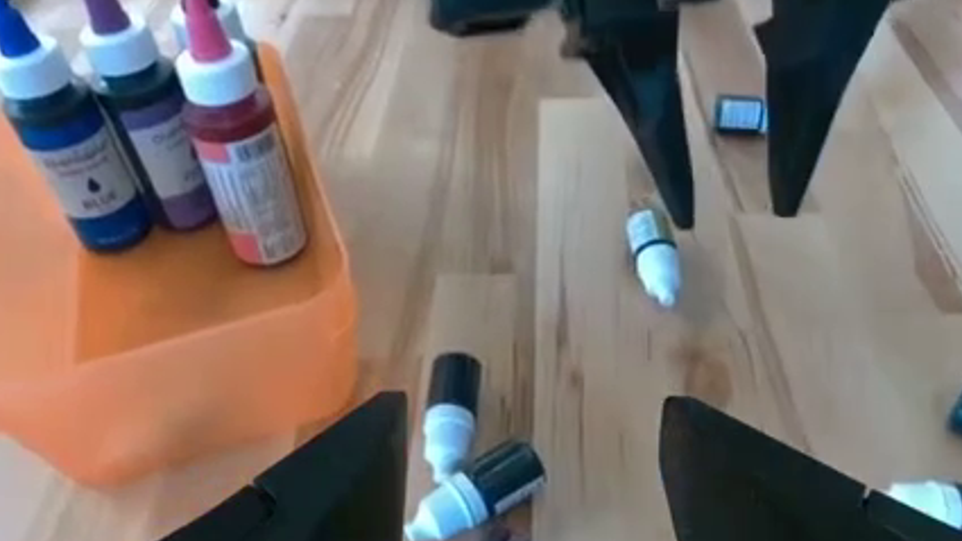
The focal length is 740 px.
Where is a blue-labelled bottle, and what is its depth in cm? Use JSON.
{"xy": [55, 116], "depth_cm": 29.3}
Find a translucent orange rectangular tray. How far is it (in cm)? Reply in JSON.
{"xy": [141, 356], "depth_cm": 21.6}
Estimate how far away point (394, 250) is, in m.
0.344
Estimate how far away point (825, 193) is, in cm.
35.9
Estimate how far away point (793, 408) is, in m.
0.272
